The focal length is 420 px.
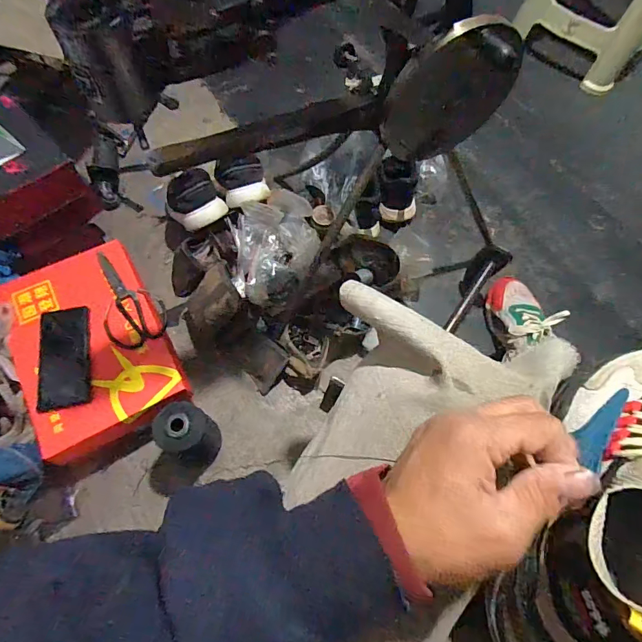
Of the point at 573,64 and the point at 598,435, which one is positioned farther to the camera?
the point at 573,64

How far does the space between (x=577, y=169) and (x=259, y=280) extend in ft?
2.82

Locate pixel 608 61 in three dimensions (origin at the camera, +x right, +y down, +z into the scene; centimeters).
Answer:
(69.7, -63.0, 103.4)

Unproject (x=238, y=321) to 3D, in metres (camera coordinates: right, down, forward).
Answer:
(-0.147, 0.001, 0.753)

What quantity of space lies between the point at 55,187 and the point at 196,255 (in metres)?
0.30

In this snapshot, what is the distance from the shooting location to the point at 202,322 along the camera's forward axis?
0.76 meters

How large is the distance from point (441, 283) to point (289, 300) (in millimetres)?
324

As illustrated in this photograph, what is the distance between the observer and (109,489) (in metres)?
0.70

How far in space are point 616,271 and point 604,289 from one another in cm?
5.1

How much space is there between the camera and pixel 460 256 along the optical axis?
97.1 cm

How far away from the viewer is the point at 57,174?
0.78m

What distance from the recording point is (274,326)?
763mm

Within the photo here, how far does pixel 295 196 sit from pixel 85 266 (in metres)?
0.40

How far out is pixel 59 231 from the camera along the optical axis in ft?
2.60

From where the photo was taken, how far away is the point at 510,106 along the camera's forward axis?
1.06m

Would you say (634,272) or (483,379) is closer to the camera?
(483,379)

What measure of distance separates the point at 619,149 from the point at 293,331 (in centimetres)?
95.7

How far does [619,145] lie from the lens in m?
1.07

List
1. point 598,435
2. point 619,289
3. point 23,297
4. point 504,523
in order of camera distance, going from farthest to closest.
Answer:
point 619,289, point 23,297, point 598,435, point 504,523

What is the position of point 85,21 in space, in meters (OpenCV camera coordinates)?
(-0.168, -0.213, 0.291)

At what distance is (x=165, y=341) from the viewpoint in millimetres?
698

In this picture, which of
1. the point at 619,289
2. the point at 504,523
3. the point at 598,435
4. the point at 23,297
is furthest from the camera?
the point at 619,289

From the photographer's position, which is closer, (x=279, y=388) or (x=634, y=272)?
(x=279, y=388)
